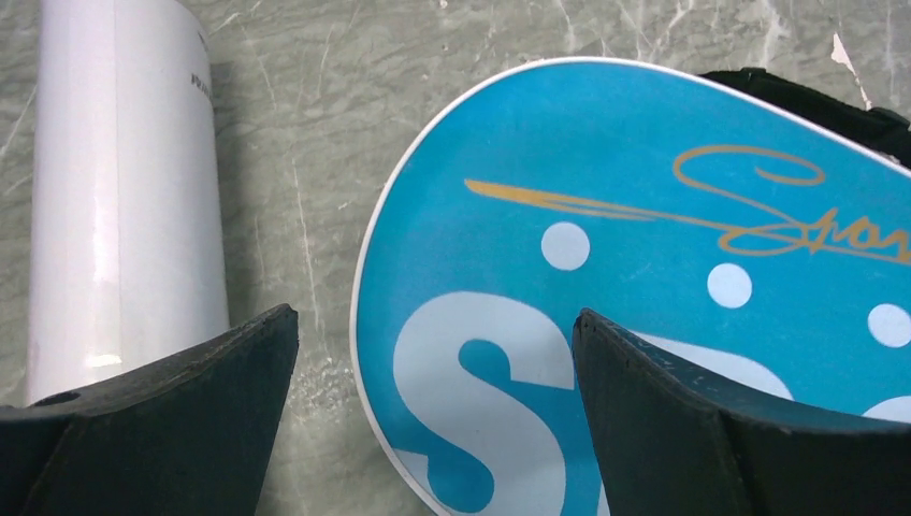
[INFO] end effector tip to the black strap at (875, 128) distance (m): 0.245
